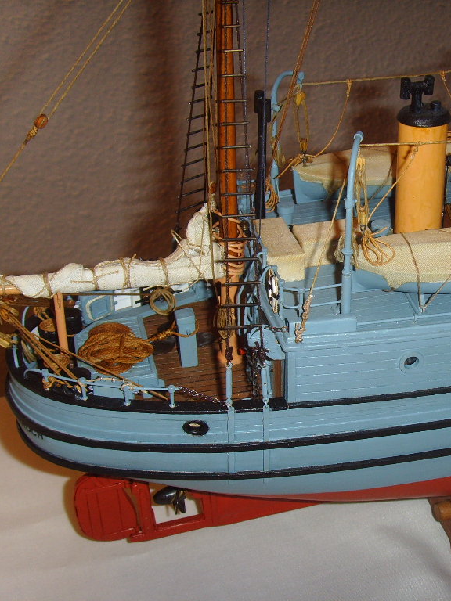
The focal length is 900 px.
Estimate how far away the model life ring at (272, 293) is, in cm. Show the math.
Edges: (269, 267), (277, 313)
Actual size ≈ 2.3 cm
Size in the image = √((277 - 269)² + (313 - 267)²) = 47 px
Depth = focal length · actual size / size in the image = 900 · 2.3 / 47 = 44.0 cm
